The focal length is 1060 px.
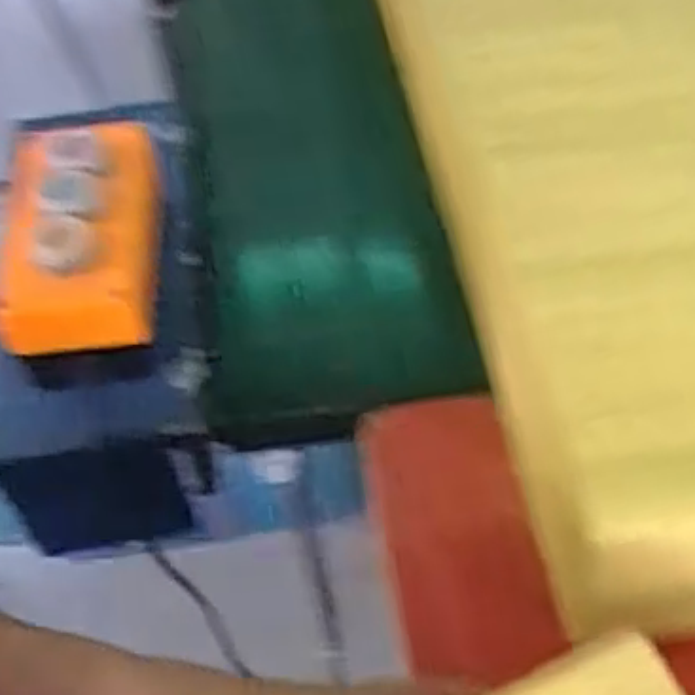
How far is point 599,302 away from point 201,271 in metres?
0.256

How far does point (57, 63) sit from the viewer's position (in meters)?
1.147

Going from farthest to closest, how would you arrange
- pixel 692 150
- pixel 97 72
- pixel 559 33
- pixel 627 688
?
pixel 97 72 → pixel 559 33 → pixel 692 150 → pixel 627 688

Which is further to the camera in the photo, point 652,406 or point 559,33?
point 559,33

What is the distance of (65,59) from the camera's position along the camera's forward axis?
1.142 meters

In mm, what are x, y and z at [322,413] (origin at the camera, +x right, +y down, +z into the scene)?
(-14, 39, 617)

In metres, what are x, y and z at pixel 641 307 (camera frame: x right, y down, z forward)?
(0.137, -0.019, 0.489)

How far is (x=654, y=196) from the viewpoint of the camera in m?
0.536

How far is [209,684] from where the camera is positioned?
0.386 meters

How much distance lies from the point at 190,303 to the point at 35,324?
0.353 ft

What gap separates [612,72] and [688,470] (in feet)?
0.872

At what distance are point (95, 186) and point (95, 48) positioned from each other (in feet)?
1.980

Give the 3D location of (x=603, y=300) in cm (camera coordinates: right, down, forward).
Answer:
(11.9, -2.2, 48.8)

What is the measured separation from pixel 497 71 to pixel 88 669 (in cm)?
40.3

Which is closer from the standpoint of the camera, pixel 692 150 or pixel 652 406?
pixel 652 406

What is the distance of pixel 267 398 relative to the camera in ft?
2.054

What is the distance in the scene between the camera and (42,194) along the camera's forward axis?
0.568 metres

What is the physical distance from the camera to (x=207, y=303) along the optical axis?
637mm

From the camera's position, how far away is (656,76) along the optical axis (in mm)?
598

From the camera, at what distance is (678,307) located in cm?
49.4

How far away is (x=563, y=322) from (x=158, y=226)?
261 mm

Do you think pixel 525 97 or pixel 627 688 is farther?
pixel 525 97

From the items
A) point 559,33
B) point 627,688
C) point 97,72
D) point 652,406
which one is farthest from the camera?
point 97,72
